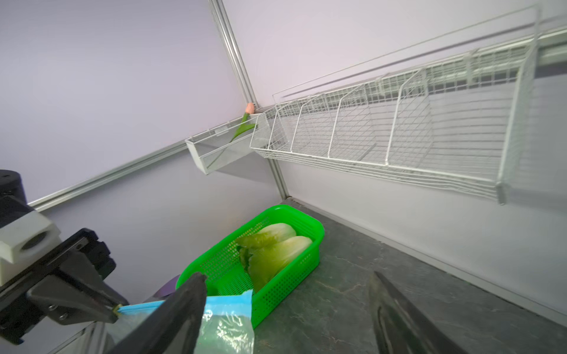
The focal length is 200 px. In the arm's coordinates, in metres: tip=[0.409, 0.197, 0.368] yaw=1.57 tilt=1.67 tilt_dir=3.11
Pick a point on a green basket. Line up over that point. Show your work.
Green basket: pixel (295, 276)
Where the gripper would land: below the picture
Error right in the picture ≈ -0.080 m
Error up in the picture ≈ 0.297 m
Picture right, in the arm's axes = (cos(yaw), sin(yaw)) = (cos(1.57), sin(1.57)) = (0.001, 1.000)
Picture up, in the arm's axes = (-sin(yaw), cos(yaw)) = (-1.000, 0.001)
Move = error right · picture right + error up · picture up = -0.080 · (0.001, 1.000) + 0.297 · (-1.000, 0.001) = (-0.297, -0.080) m
New position = tip + move = (0.409, 0.197) + (-0.297, -0.080) = (0.112, 0.117) m
Length of the move = √((-0.297)² + (-0.080)²) = 0.308 m
Lined up to begin with (within 0.02 m)? 0.308 ≥ 0.02, so no
